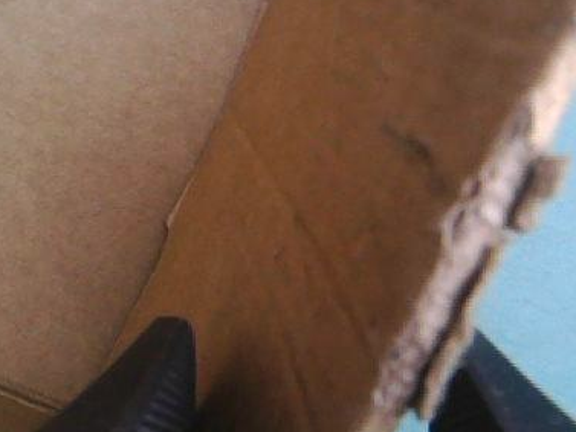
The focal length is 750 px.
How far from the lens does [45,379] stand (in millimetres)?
202

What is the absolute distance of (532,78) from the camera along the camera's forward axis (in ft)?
0.26

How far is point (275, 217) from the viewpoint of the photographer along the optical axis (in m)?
0.13

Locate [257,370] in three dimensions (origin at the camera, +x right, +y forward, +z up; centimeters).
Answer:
(-0.5, 11.6, -2.3)

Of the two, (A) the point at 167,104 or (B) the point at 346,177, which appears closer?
(B) the point at 346,177

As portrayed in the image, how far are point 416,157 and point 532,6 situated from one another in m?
0.02

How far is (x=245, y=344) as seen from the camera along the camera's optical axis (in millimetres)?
124

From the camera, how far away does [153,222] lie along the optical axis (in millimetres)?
196

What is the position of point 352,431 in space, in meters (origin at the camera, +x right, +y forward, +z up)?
(0.007, 0.089, -0.025)

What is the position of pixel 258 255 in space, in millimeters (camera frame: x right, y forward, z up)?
(-5, 131, -7)

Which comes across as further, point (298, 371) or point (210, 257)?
point (210, 257)

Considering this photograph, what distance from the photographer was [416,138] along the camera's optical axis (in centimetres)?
9.7

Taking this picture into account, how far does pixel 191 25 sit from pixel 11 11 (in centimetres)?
4.2

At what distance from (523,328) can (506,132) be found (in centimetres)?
15.9

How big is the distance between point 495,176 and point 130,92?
12.5 centimetres

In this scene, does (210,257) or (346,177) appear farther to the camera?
(210,257)

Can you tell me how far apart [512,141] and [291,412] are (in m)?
0.05

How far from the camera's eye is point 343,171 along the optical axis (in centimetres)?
11.3

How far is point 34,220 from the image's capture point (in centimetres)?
19.2

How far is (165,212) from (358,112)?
92mm

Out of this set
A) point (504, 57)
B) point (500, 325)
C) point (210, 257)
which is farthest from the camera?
point (500, 325)

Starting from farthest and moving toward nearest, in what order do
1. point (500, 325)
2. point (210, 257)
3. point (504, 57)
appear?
point (500, 325) → point (210, 257) → point (504, 57)

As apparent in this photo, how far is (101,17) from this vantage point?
0.598 feet
